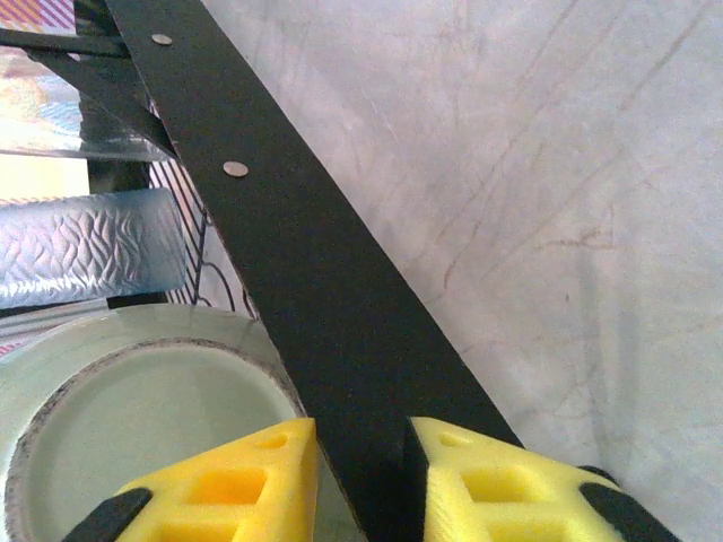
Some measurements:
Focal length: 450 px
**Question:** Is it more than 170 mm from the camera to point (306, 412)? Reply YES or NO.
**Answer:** NO

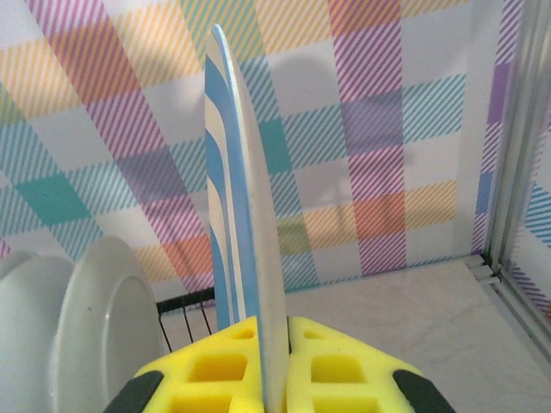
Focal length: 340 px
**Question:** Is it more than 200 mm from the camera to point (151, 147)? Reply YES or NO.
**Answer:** YES

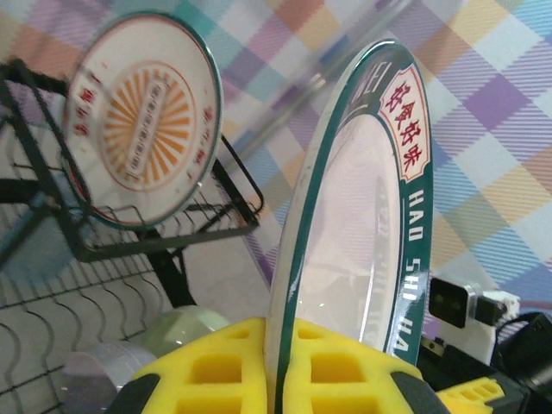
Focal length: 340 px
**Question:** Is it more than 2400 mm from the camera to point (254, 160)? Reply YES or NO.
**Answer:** NO

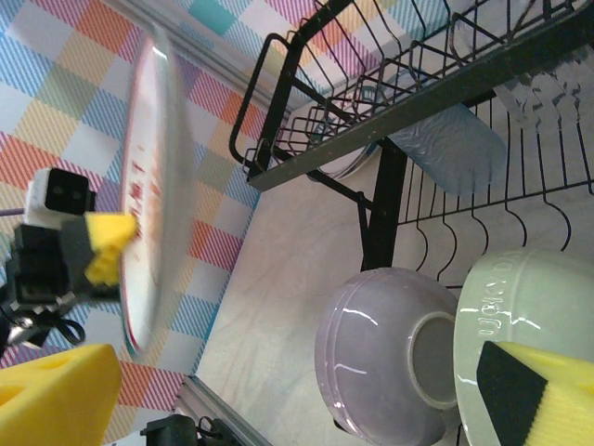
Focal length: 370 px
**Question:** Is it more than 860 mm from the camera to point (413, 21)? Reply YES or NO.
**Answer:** NO

